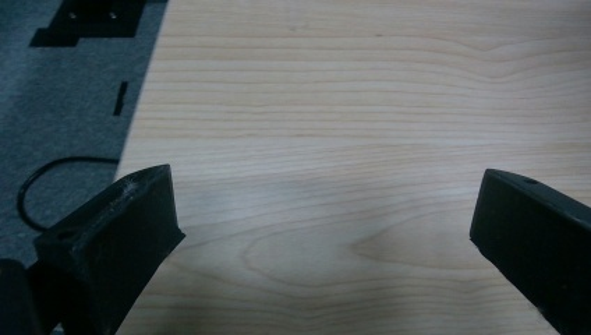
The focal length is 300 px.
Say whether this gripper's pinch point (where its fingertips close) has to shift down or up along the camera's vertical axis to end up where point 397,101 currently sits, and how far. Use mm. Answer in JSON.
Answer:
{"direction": "up", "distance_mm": 43}

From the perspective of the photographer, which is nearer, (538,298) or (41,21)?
(538,298)

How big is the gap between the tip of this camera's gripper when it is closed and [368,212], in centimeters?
2.8

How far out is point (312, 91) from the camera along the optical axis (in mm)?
164

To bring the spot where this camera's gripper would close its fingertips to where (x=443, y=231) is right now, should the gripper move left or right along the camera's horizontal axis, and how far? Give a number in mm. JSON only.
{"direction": "right", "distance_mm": 52}

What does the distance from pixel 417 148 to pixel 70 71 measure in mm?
1273

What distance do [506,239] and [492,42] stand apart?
16.8 cm

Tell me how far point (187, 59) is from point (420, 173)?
0.140 metres

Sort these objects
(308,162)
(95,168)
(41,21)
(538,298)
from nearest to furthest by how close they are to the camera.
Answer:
1. (538,298)
2. (308,162)
3. (95,168)
4. (41,21)

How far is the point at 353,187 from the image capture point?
13.5cm

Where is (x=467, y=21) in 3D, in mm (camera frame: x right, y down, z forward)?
(117, -100, 205)

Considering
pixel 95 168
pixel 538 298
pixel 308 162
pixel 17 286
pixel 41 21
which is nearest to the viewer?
pixel 17 286

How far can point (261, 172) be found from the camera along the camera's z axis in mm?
136

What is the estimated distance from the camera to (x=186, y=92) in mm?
159

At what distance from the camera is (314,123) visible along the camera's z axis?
15.2 cm

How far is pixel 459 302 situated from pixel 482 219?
42mm

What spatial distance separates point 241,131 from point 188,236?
0.055 meters

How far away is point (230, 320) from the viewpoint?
0.346 feet

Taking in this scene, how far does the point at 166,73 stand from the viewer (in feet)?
0.546

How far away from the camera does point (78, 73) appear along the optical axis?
1.039 meters

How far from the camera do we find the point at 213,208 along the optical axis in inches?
4.99

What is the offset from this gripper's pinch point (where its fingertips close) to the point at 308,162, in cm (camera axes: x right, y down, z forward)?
(-0.4, -1.0, 2.7)

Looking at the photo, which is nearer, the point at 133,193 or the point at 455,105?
the point at 133,193

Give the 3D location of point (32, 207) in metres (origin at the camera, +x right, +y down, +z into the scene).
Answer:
(-0.702, 0.105, 0.801)

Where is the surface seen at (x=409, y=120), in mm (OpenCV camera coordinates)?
(59, -24, 156)

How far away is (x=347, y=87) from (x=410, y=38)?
64 mm

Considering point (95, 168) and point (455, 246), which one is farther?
point (95, 168)
